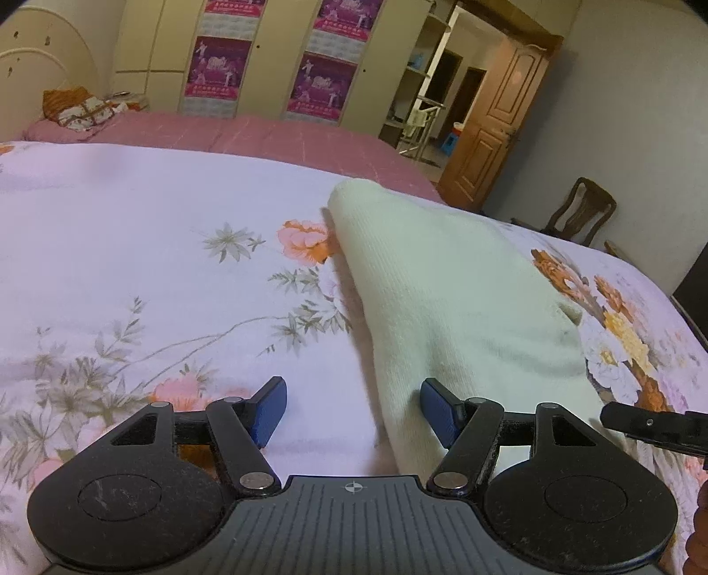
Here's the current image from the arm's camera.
Between the pink blanket at pixel (265, 137) and the floral bedspread at pixel (132, 230), the one lying at greater depth is the pink blanket.
Between the point at (462, 368) and the point at (557, 210), the one that comes first in depth is the point at (462, 368).
In the real scene, the pink blanket at pixel (265, 137) and the point at (412, 426) are separated by 145 cm, point to point.
In this image, the depth of the point at (583, 160) is roughly 193 cm.
The range from the camera to the point at (418, 124) is 391 cm.
Measured from the camera, the door at pixel (500, 115) is 246 cm away.
Comparing the point at (412, 426) with the chair at pixel (580, 212), the object at greater depth is the chair at pixel (580, 212).
